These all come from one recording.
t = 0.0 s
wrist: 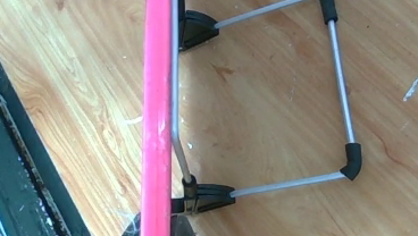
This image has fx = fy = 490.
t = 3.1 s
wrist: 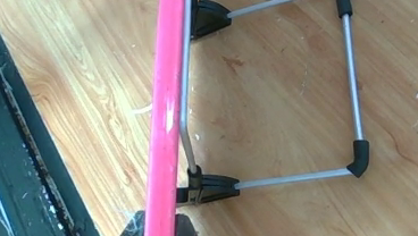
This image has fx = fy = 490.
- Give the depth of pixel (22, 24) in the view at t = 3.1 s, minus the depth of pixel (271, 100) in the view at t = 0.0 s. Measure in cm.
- 22.6 centimeters
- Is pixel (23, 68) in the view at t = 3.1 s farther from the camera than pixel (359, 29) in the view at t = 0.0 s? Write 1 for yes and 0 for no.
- 1
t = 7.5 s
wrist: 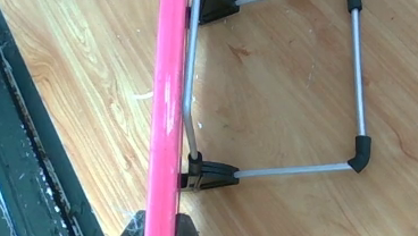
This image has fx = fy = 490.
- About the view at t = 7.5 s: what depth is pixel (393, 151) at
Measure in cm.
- approximately 33.9 centimeters
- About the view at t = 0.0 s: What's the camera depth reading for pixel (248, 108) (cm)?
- approximately 40.7 centimeters
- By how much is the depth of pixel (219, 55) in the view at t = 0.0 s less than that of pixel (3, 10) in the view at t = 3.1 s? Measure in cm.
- 21.9 centimeters
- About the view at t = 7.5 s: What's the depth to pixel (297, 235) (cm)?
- approximately 35.5 centimeters
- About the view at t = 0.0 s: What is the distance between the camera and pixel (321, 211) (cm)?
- approximately 35.1 centimeters
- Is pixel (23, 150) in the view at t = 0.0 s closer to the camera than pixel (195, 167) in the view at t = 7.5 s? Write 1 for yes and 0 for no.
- 0
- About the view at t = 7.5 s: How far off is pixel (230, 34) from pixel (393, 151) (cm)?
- approximately 17.3 centimeters
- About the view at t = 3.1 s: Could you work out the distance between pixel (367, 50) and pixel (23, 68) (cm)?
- approximately 41.5 centimeters
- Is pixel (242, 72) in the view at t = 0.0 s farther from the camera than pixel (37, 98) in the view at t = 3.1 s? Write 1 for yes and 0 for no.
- 0
